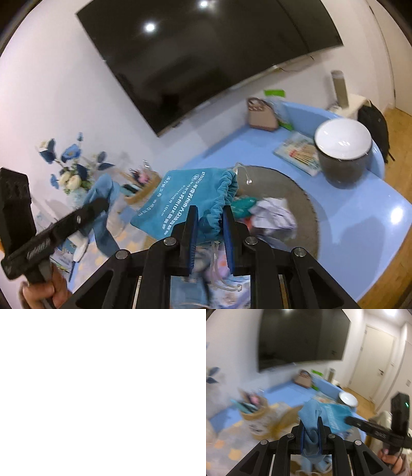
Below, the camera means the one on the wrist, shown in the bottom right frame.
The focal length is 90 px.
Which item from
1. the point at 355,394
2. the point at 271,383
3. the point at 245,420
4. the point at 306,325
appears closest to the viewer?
the point at 245,420

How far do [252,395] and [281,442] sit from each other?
0.214 m

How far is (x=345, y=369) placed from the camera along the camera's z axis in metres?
1.633

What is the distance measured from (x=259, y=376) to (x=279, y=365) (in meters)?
0.147

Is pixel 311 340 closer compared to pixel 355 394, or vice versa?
pixel 311 340

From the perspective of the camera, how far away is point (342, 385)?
7.255 ft

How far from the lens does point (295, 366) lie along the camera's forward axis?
596 millimetres

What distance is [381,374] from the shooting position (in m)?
1.719

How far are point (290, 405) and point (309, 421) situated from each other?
323mm

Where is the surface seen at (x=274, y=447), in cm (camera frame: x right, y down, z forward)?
(-3.3, 5.1, 6.5)

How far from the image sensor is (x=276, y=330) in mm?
263

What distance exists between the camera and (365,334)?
5.243ft

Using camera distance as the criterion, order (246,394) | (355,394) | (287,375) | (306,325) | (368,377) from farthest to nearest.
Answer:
(355,394) > (368,377) > (287,375) > (306,325) > (246,394)

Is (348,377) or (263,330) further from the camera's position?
(348,377)

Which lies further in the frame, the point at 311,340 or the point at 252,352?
the point at 311,340

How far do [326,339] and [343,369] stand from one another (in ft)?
3.704

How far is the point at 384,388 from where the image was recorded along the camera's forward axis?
1704mm

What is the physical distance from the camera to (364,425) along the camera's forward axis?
133 mm

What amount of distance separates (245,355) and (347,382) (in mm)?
2622

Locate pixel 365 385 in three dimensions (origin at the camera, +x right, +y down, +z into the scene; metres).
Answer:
(1.681, -0.215, 2.167)

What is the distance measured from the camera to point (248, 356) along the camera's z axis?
0.305m

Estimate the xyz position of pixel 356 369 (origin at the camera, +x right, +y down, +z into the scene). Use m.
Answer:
(1.368, -0.686, 2.200)

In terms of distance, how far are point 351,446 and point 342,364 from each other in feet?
4.898
